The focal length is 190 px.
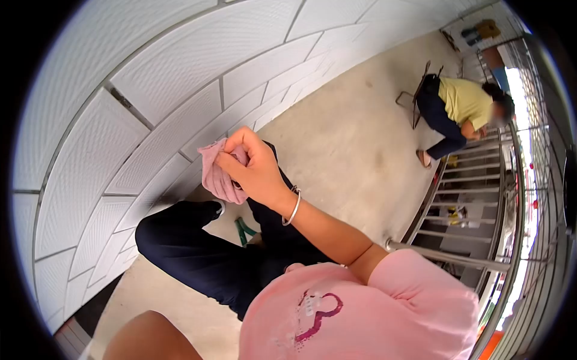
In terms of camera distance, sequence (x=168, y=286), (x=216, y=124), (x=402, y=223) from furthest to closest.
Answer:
(x=402, y=223) > (x=168, y=286) > (x=216, y=124)

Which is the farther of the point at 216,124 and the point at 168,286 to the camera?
the point at 168,286

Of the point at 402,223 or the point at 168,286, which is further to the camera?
the point at 402,223

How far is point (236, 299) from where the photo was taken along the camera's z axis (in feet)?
1.395

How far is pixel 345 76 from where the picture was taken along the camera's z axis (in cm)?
105.2

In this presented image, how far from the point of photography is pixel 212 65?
200 millimetres

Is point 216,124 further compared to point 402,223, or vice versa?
point 402,223

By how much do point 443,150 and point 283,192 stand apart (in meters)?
1.448

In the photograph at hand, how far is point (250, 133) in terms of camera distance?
0.229 metres

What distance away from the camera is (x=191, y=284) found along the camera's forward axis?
0.381 metres

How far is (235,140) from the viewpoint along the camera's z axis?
232 millimetres

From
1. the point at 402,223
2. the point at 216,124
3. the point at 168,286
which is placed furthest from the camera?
the point at 402,223

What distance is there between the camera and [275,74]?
1.341ft

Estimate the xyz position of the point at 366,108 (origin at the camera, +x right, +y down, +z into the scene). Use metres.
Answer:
(0.468, -0.556, 1.094)

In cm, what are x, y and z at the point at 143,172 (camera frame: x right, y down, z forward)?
(-30.1, -3.6, 27.2)

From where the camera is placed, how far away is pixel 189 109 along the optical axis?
10.10 inches

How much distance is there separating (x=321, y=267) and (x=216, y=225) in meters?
0.594

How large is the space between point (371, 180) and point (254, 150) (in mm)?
999

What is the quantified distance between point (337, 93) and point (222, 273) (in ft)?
3.695

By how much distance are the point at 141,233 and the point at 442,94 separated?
161.0cm

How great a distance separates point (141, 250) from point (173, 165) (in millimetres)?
228

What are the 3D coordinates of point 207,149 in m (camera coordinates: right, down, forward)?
(-0.114, -0.054, 0.216)

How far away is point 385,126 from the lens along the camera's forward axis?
3.811ft
